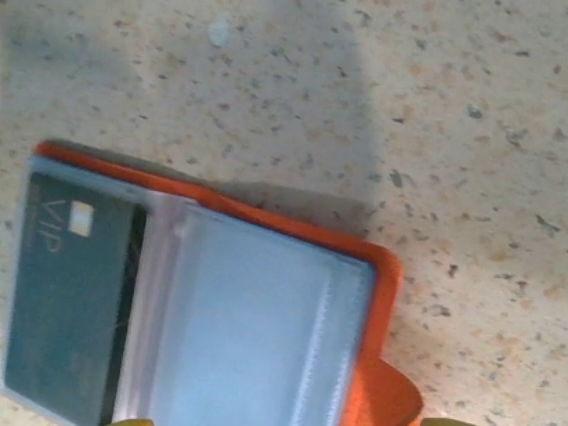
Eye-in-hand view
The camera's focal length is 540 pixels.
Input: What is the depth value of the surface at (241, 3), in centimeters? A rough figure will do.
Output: Roughly 17 cm from the viewpoint.
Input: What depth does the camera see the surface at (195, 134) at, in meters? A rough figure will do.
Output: 0.18 m.
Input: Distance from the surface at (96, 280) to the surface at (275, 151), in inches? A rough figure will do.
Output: Close to 3 in.
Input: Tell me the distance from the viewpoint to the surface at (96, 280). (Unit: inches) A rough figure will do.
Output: Estimated at 7 in.
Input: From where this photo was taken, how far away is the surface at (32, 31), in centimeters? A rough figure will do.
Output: I'd say 20 cm.
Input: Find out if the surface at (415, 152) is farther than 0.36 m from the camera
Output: No.
